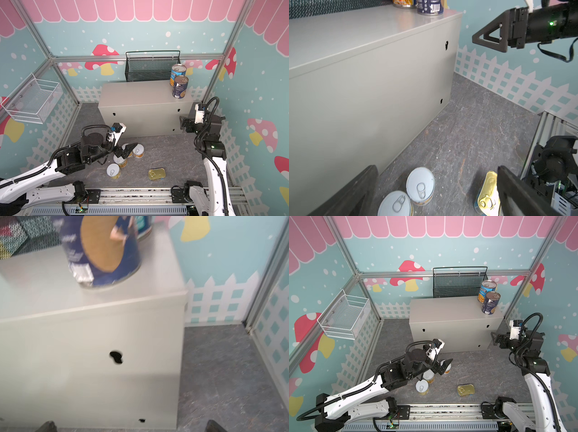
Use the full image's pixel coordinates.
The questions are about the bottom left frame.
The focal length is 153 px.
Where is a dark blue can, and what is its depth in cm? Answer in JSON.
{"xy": [104, 249], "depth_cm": 12.4}
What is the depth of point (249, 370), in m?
0.42
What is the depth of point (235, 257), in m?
0.43
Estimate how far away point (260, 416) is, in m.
0.35
